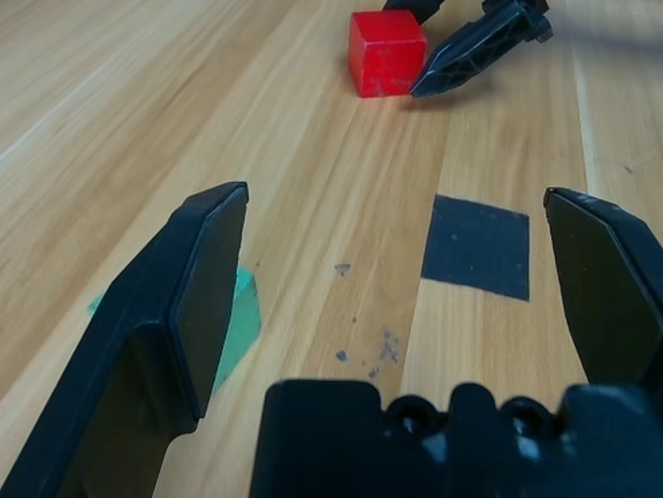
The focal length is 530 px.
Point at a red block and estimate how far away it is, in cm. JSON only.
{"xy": [386, 39], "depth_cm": 31.2}
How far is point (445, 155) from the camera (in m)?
0.300
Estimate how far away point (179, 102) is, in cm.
31.9
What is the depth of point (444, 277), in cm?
23.8
